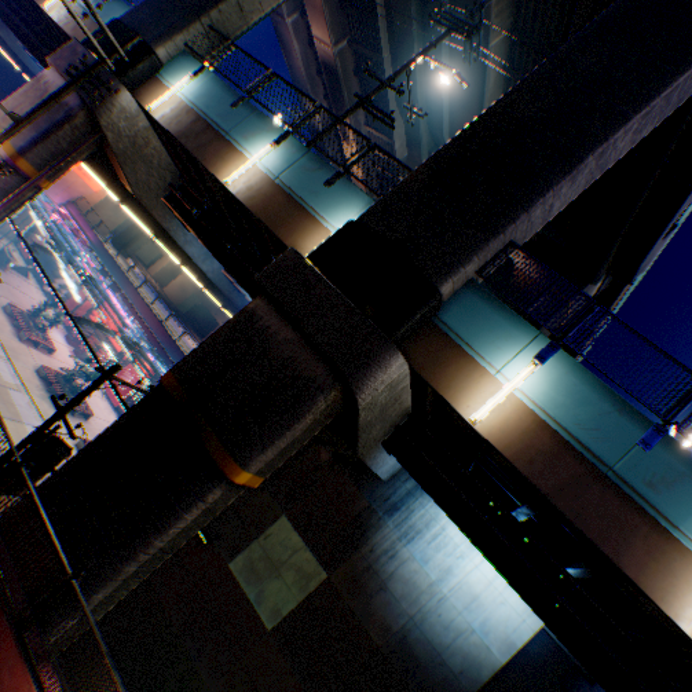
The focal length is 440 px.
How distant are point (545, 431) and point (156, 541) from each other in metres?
8.36

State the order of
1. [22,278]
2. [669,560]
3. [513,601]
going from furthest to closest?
[22,278] > [513,601] > [669,560]

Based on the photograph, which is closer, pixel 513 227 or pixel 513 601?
pixel 513 227

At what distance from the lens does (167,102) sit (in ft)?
51.7

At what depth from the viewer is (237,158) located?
1390cm

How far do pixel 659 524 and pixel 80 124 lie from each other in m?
20.1

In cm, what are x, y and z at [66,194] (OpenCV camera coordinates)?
(-2887, -1545, 4693)

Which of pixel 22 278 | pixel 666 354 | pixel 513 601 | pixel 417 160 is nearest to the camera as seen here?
pixel 666 354

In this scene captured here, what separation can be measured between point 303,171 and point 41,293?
39.9 meters

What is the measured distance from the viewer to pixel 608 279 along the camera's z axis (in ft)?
88.9

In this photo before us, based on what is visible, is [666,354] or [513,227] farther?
[513,227]

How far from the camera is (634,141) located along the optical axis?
37.9 ft

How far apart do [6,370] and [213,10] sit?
23.4m

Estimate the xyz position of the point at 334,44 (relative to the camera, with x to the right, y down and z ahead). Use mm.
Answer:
(-709, -19880, 30556)

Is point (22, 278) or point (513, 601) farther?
point (22, 278)

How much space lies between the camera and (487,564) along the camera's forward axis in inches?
614

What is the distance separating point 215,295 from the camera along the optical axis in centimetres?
2660

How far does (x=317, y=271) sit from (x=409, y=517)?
1100cm

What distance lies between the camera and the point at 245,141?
46.2 feet

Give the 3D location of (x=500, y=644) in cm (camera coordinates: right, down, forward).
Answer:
(532, 1034, 1452)

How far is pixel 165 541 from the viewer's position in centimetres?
926

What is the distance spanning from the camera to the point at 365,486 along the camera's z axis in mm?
17639

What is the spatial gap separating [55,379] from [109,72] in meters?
21.9
